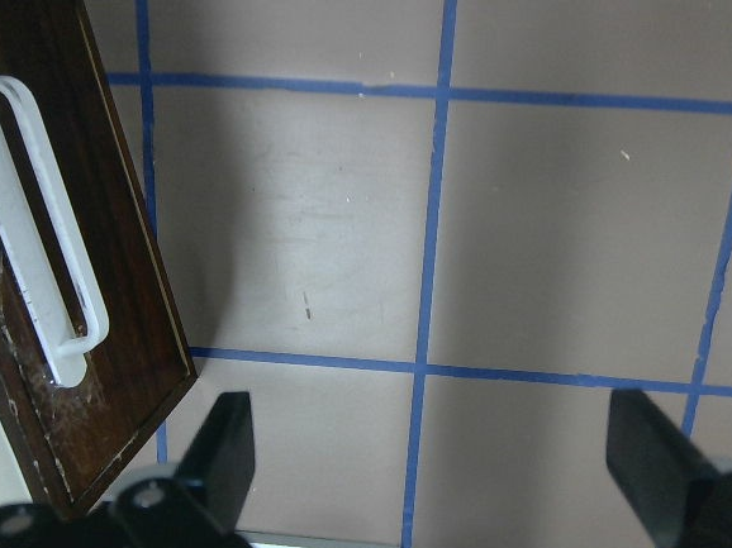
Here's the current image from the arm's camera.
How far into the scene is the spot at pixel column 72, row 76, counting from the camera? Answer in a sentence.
It's about 433 mm away.
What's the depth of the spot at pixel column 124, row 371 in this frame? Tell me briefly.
432 mm, roughly.
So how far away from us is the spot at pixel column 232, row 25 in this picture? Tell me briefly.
Approximately 456 mm.
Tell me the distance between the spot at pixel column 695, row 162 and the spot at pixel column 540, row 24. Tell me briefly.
Somewhere around 163 mm.
